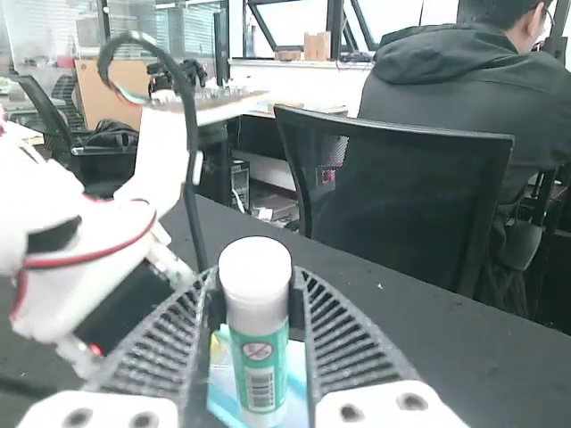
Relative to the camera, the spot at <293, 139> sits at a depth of 0.830 m.
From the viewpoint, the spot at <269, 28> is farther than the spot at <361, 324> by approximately 2.347 m.
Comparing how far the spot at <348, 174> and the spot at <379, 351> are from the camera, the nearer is the spot at <379, 351>.
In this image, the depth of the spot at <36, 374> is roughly 0.332 m.
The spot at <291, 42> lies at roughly 2.411 m from the camera.
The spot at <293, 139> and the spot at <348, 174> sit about 0.141 m from each other.
